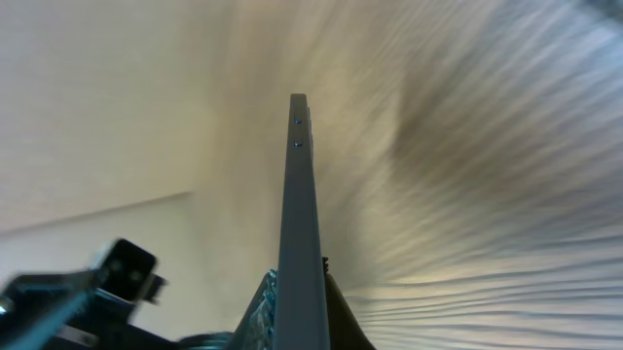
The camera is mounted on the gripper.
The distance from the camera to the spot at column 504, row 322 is 0.182 m.
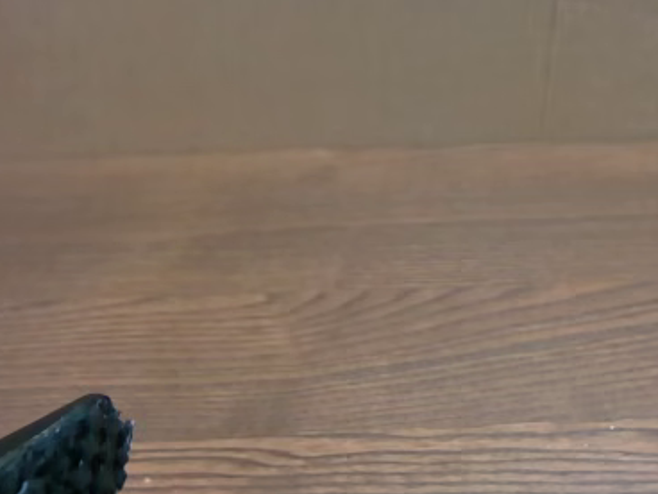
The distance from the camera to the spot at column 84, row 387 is 0.356 m.
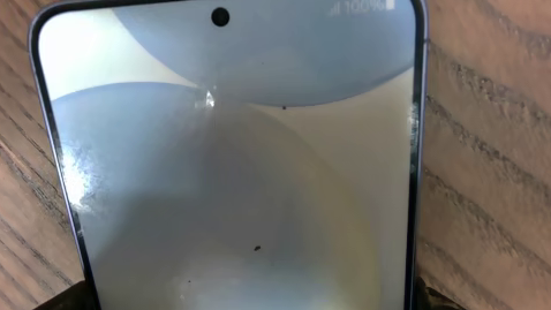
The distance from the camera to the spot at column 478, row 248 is 0.095 m.
